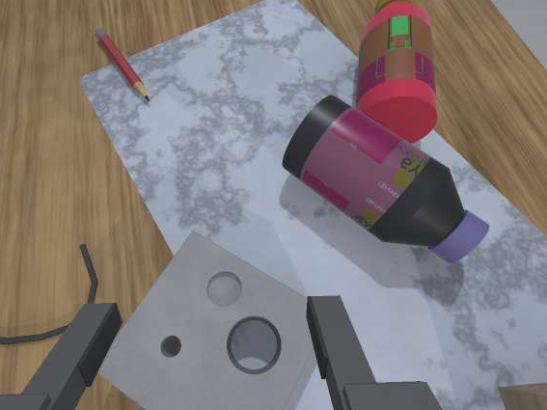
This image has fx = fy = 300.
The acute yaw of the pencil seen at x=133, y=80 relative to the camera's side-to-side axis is 54°.
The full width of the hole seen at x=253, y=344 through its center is 28 millimetres.
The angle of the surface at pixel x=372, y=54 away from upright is 35°.
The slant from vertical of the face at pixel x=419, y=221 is 35°.
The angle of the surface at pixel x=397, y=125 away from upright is 0°.
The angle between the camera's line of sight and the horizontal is 64°.
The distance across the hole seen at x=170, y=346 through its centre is 10 millimetres.
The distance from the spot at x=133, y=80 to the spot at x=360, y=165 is 198 millimetres.
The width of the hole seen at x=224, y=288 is 19 millimetres.
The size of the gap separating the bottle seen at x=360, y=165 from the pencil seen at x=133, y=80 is 129 millimetres.
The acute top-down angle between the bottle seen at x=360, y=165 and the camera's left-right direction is 40°.
